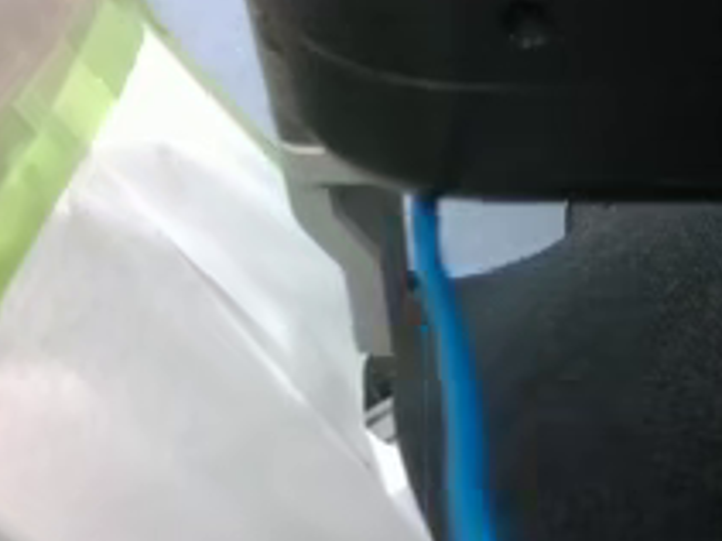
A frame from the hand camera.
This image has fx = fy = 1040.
What distance separates the spot at [689, 272] from the camera? Round it. Use a full sentence.

The distance between the lens and the spot at [689, 272] is 66 centimeters.

Give me the depth of the spot at [703, 535]. Round it. Use a full sentence.

Seen from the camera, the spot at [703, 535] lies at a depth of 59 centimeters.

Judging from the image, how far is the spot at [614, 361] from the spot at [689, 272]? Round it. Use a full sentence.

The direct distance between the spot at [614, 361] and the spot at [689, 272] works out to 8 centimeters.

How much farther away does the spot at [436, 498] sit than the spot at [131, 183]? Round it. Use a full sentence.

The camera's distance to the spot at [436, 498] is greater than its distance to the spot at [131, 183] by 12 centimeters.

How far does the camera sit from the spot at [614, 361]? Round it. Use a full sentence.

The spot at [614, 361] sits 66 centimeters from the camera.

Does the spot at [634, 511] sit beyond the 100 centimeters mark from the camera?

nope

What is the depth value of the spot at [415, 494]? Round it. Use a full sentence.

In camera coordinates, the spot at [415, 494] has a depth of 70 centimeters.

